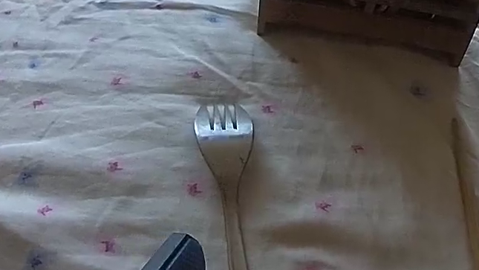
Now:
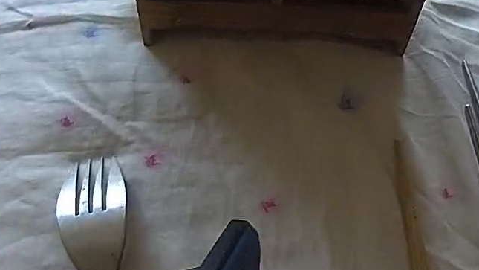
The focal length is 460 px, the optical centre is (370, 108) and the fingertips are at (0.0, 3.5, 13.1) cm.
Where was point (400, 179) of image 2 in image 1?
[455, 143]
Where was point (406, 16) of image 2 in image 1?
[463, 34]
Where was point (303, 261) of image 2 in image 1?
[383, 187]
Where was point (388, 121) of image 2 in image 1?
[447, 106]
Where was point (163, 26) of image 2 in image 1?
[276, 20]
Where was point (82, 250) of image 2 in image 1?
[217, 151]
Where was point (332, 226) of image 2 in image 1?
[404, 167]
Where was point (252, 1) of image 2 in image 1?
[348, 8]
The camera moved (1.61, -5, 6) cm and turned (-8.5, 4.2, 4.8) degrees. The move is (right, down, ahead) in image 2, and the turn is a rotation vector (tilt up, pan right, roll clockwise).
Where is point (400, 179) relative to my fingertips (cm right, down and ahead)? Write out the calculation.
Same point in image 1: (455, 143)
Lens distortion: small
Without the rotation = (455, 143) rotated by (8.5, -4.2, -4.8) degrees = (420, 69)
Parallax in y = 69 - 179 = -110 px
Pixels from centre = 69 - 108 = -39 px
Depth = (focal length * move down - pixels from centre * move ahead) / parallax = (460 * (-5) - (-39) * 6) / (-110) = (-2300 - (-234)) / (-110) = -2066 / (-110) = 18.8 cm
Right of the camera = (x - centre x) * depth / focal length = (400 - 370) * 18.8 / 460 = 1.2 cm
Down from the camera = (y - centre y) * depth / focal length = (179 - 108) * 18.8 / 460 = 2.9 cm
From the fingertips = (right, down, depth) - fingertips = (1.2, 2.9, 18.8) - (0.0, 3.5, 13.1) = (1.2, -0.6, 5.7) cm
If I closed now, would that point be between the fingertips? no
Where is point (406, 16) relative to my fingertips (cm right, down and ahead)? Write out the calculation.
Same point in image 1: (463, 34)
Lens distortion: small
Without the rotation = (463, 34) rotated by (8.5, -4.2, -4.8) degrees = (422, -43)
Parallax in y = -43 - 16 = -59 px
Pixels from centre = -43 - 108 = -151 px
Depth = (focal length * move down - pixels from centre * move ahead) / parallax = (460 * (-5) - (-151) * 6) / (-59) = (-2300 - (-906)) / (-59) = -1394 / (-59) = 23.6 cm
Right of the camera = (x - centre x) * depth / focal length = (406 - 370) * 23.6 / 460 = 1.8 cm
Down from the camera = (y - centre y) * depth / focal length = (16 - 108) * 23.6 / 460 = -4.7 cm
From the fingertips = (right, down, depth) - fingertips = (1.8, -4.7, 23.6) - (0.0, 3.5, 13.1) = (1.8, -8.2, 10.5) cm
If I closed now, would that point be between the fingertips? no
